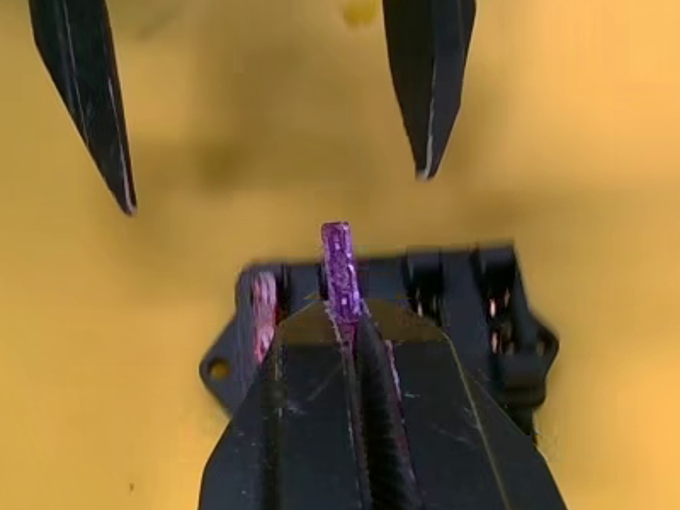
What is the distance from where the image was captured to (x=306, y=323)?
84 millimetres

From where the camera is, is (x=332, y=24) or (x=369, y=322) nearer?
(x=369, y=322)

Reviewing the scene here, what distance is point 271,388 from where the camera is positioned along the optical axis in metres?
0.070

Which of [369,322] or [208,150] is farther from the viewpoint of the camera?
[208,150]

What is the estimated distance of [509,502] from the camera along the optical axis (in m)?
0.062

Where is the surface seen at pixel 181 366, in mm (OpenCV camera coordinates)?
(-40, 28, 163)

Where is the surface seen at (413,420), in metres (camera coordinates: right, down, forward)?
(0.008, 0.017, 0.068)

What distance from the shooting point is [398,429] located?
0.221ft

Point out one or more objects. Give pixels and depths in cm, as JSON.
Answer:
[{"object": "purple fuse", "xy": [337, 260], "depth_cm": 11.3}]

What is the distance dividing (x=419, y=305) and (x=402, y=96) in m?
0.056

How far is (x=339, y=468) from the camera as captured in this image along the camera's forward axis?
2.43 inches

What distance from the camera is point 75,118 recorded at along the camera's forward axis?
0.485 feet

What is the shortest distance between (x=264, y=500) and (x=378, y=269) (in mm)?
95

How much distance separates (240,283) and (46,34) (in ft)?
0.236

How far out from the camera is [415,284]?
0.490 ft

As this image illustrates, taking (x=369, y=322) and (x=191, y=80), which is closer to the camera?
(x=369, y=322)

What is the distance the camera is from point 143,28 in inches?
8.30
